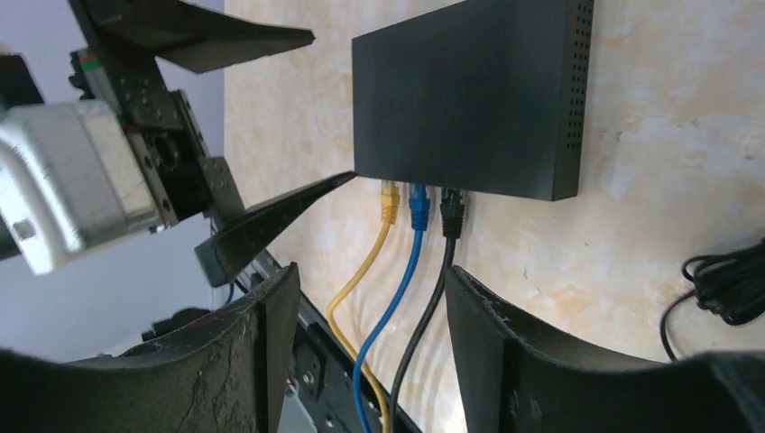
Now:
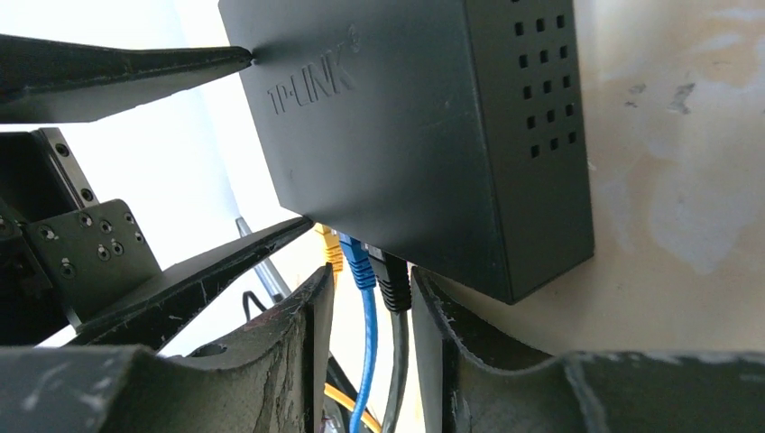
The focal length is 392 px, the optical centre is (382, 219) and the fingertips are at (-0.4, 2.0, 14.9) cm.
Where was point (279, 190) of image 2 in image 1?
[359, 163]
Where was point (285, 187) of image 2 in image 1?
[369, 161]
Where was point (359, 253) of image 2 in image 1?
[425, 205]
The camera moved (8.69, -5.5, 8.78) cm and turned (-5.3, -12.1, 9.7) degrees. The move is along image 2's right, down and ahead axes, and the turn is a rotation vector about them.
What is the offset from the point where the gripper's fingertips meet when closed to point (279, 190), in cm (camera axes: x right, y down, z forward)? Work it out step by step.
Same point in image 1: (359, 163)
Lens distortion: small
With the camera's turn undone = (359, 163) rotated by (5.3, 12.1, -9.7) degrees = (430, 123)
Disparity in x = 430 - 279 = 151 px
Pixels from centre = 430 - 382 = 48 px
Depth = (focal length × move right - pixels from centre × move ahead) / disparity = (392 × 8.69 - 48 × 8.78) / 151 = (3406.48 - 421.44) / 151 = 2985.04 / 151 = 19.8 cm
Right of the camera = (x - centre x) × depth / focal length = (279 - 382) × 19.8 / 392 = -5.2 cm
Down from the camera = (y - centre y) × depth / focal length = (190 - 219) × 19.8 / 392 = -1.5 cm
Offset = (right, down, depth) - fingertips = (-5.2, -1.5, 19.8) - (-0.4, 2.0, 14.9) = (-4.8, -3.5, 4.9) cm
Between the fingers? no
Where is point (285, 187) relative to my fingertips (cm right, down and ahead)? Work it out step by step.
Same point in image 1: (369, 161)
Lens distortion: small
With the camera's turn undone = (369, 161) rotated by (5.3, 12.1, -9.7) degrees = (440, 118)
Disparity in x = 440 - 285 = 155 px
Pixels from centre = 440 - 382 = 58 px
Depth = (focal length × move right - pixels from centre × move ahead) / disparity = (392 × 8.69 - 58 × 8.78) / 155 = (3406.48 - 509.24) / 155 = 2897.24 / 155 = 18.7 cm
Right of the camera = (x - centre x) × depth / focal length = (285 - 382) × 18.7 / 392 = -4.6 cm
Down from the camera = (y - centre y) × depth / focal length = (187 - 219) × 18.7 / 392 = -1.5 cm
Offset = (right, down, depth) - fingertips = (-4.6, -1.5, 18.7) - (-0.4, 2.0, 14.9) = (-4.2, -3.5, 3.8) cm
Between the fingers? no
